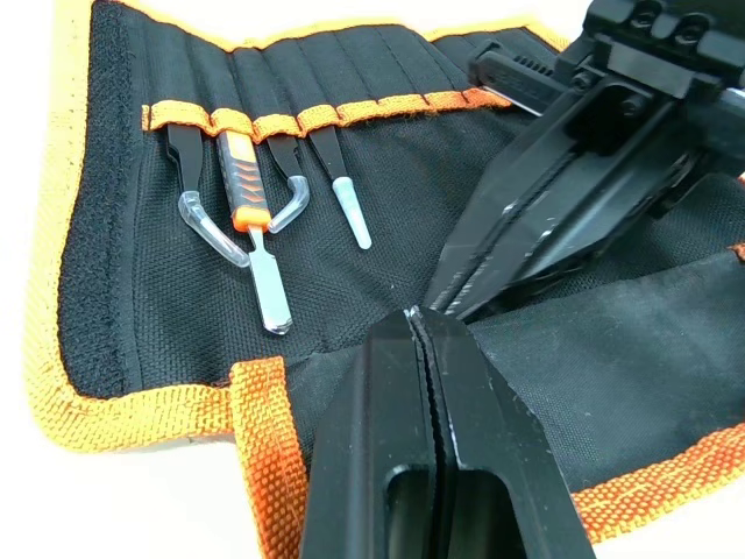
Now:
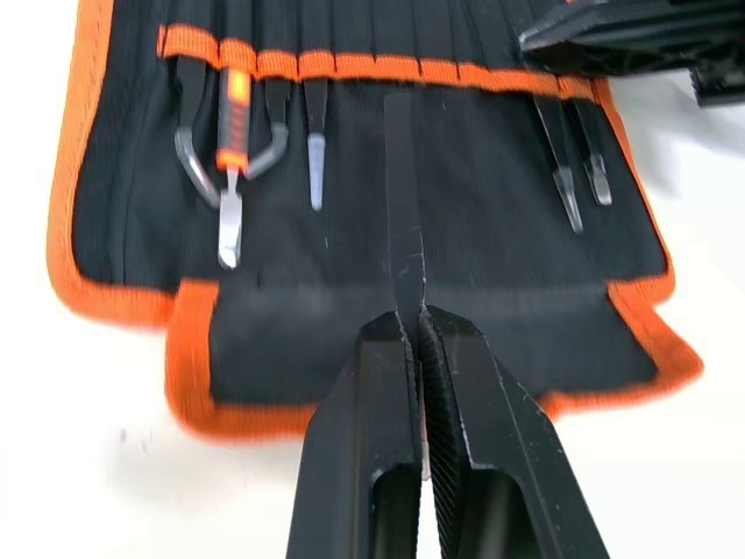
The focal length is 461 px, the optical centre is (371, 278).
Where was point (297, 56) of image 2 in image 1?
[294, 114]
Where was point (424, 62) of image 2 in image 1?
[427, 95]
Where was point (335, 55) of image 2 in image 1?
[335, 106]
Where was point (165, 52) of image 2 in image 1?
[152, 125]
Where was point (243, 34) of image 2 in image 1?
[232, 103]
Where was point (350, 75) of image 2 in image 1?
[358, 118]
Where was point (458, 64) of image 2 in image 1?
[461, 90]
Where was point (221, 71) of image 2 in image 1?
[218, 136]
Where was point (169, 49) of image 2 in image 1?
[156, 121]
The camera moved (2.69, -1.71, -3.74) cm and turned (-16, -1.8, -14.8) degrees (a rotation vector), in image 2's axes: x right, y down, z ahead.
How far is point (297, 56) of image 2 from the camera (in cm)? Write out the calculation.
Same point in image 1: (294, 114)
Lens distortion: small
With the camera's turn undone = (294, 114) rotated by (16, 1.8, 14.8) degrees = (367, -65)
Disparity in y = -65 - 56 = -121 px
Pixels from centre = -65 - 278 = -343 px
Depth = (focal length × move down - pixels from centre × move ahead) / disparity = (461 × (-1.71) - (-343) × (-3.74)) / (-121) = (-788.31 - 1282.82) / (-121) = -2071.13 / (-121) = 17.1 cm
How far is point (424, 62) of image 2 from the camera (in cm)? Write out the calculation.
Same point in image 1: (427, 95)
Lens distortion: small
With the camera's turn undone = (427, 95) rotated by (16, 1.8, 14.8) degrees = (524, -50)
Disparity in y = -50 - 62 = -112 px
Pixels from centre = -50 - 278 = -328 px
Depth = (focal length × move down - pixels from centre × move ahead) / disparity = (461 × (-1.71) - (-328) × (-3.74)) / (-112) = (-788.31 - 1226.72) / (-112) = -2015.03 / (-112) = 18.0 cm
